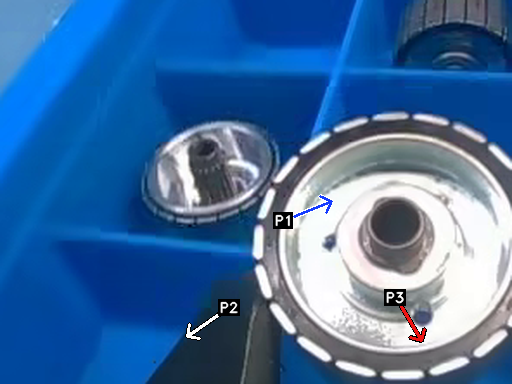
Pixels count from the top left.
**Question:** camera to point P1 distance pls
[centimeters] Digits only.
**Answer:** 10.1

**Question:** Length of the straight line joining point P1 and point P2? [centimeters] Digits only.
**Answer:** 3.2

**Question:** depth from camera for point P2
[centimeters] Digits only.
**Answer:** 8.1

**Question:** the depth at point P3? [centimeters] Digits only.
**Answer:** 8.5

